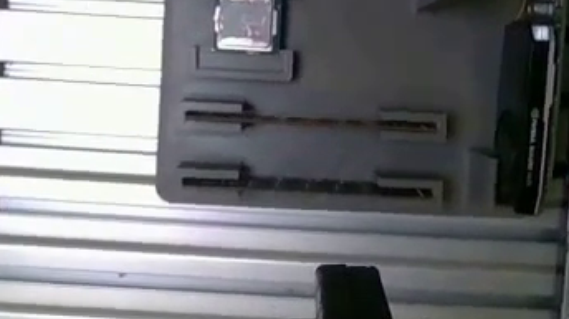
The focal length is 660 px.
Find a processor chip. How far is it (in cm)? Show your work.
Pixel: (247, 12)
Edges: (214, 19), (277, 19)
Size in pixels = 277 - 214 = 63 px
Physical size: about 3.4 cm
Distance from the camera = focal length * physical size / size in pixels = 660 * 3.4 / 63 = 35.6 cm
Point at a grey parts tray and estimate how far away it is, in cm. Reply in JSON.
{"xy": [331, 52], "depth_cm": 36.9}
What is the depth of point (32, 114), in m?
0.376
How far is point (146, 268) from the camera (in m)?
0.378
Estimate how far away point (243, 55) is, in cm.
36.1
